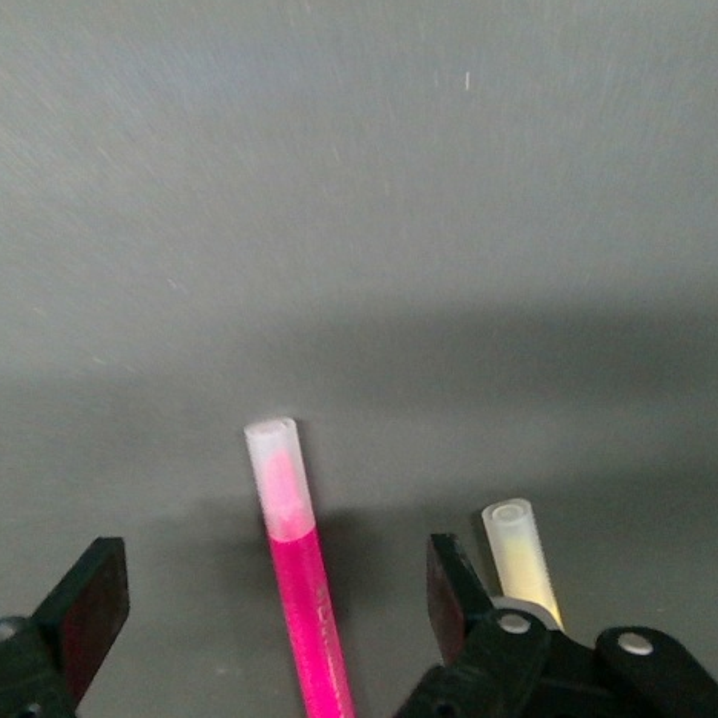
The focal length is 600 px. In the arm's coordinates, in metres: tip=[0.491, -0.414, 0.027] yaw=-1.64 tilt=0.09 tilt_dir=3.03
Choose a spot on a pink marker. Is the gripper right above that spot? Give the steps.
Pink marker: pixel (272, 441)
Spot straight below the gripper: (283, 541)
Error right in the image ≈ -0.003 m
Error up in the image ≈ 0.032 m
Image right, in the arm's axes = (cos(yaw), sin(yaw)) = (cos(-1.64), sin(-1.64)) = (-0.069, -0.998)
Image up, in the arm's axes = (-sin(yaw), cos(yaw)) = (0.998, -0.069)
Move = error right × image right + error up × image up = -0.003 × (-0.069, -0.998) + 0.032 × (0.998, -0.069) = (0.032, 0.001) m
Target = tip + move = (0.491, -0.414) + (0.032, 0.001) = (0.523, -0.413) m
Length of the move = √(0.032² + 0.001²) = 0.032 m
Lined up (within 0.02 m)? 0.032 ≥ 0.02, so no
